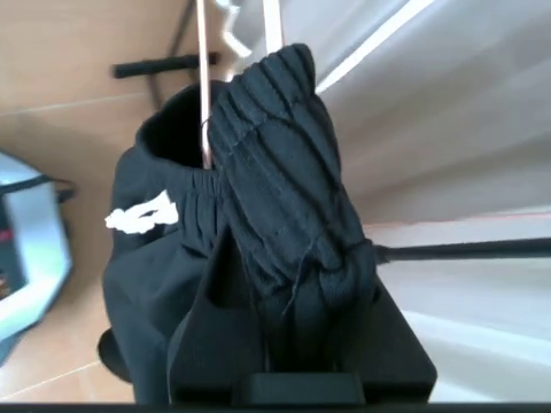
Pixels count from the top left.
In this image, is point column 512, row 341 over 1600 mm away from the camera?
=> No
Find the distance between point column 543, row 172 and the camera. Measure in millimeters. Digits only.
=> 609
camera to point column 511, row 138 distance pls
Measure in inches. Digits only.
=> 25.6
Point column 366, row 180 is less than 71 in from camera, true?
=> Yes
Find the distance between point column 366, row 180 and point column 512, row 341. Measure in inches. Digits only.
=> 19.6
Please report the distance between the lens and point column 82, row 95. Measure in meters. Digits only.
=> 1.204
